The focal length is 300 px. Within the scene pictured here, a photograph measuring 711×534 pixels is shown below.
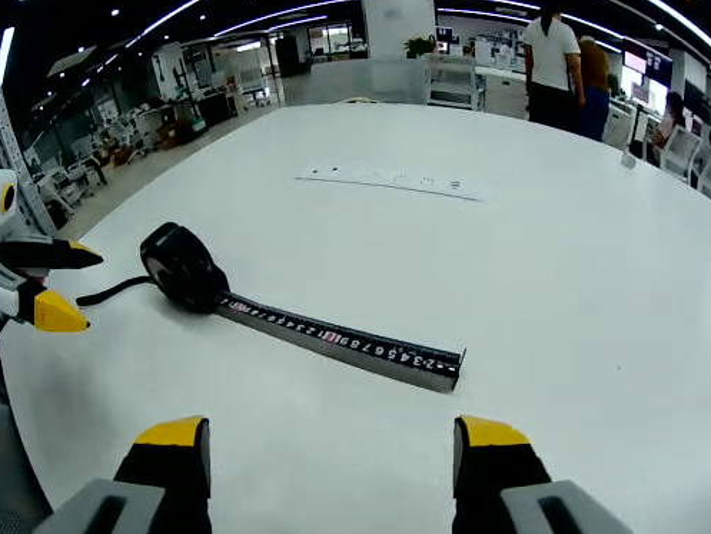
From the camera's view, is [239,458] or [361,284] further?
[361,284]

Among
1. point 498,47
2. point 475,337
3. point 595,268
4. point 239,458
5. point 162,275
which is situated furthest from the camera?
point 498,47

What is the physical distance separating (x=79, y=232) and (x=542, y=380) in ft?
11.775

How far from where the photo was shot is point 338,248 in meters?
0.339

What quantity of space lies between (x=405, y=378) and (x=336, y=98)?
1.115 meters

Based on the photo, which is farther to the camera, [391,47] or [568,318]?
[391,47]

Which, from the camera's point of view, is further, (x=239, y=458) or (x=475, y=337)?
(x=475, y=337)

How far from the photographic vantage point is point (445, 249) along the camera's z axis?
32.4cm

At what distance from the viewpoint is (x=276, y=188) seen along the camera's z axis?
1.551 ft

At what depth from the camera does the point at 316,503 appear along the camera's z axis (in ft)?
0.491

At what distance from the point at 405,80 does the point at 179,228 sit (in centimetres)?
100.6

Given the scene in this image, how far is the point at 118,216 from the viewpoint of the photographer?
0.504m

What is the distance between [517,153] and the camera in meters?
0.539

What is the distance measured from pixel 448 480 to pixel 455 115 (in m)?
0.876

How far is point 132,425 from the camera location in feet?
0.603

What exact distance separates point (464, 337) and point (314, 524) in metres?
0.184

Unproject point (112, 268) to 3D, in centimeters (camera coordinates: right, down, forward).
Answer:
(-37.7, -0.2, 36.2)

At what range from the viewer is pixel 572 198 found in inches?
15.89

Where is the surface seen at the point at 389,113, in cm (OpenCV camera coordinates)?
(10.5, -44.4, 79.9)

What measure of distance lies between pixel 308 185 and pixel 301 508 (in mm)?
432

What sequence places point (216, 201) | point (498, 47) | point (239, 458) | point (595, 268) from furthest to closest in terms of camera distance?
point (498, 47)
point (216, 201)
point (595, 268)
point (239, 458)

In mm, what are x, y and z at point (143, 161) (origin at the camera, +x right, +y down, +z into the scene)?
(-3150, -1649, 3565)

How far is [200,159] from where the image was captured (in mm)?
674
